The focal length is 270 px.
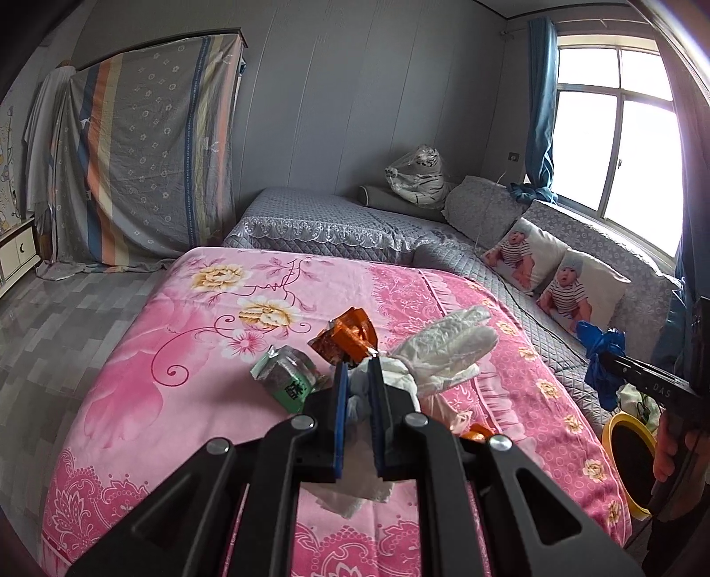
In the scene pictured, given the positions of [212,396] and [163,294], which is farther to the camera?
[163,294]

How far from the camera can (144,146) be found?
1.149 meters

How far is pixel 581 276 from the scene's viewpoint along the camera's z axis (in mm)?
913

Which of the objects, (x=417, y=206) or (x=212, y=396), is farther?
(x=417, y=206)

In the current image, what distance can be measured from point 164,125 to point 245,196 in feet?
3.174

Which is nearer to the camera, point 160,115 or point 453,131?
point 160,115

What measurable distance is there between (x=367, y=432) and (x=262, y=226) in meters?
1.301

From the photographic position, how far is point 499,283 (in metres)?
1.158

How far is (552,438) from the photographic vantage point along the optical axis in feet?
0.862

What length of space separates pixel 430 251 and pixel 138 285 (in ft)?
5.835

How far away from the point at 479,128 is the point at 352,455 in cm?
289.1

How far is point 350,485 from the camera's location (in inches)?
3.97

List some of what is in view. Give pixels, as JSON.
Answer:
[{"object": "blown-out window", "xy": [622, 133]}]

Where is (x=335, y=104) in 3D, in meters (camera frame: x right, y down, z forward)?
(-0.157, -1.585, 1.771)

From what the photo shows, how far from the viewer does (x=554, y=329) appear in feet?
2.923

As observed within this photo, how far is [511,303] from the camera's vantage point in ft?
3.192

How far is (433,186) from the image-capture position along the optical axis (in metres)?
2.054

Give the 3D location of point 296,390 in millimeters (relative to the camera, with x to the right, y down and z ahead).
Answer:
(-61, 92, 270)
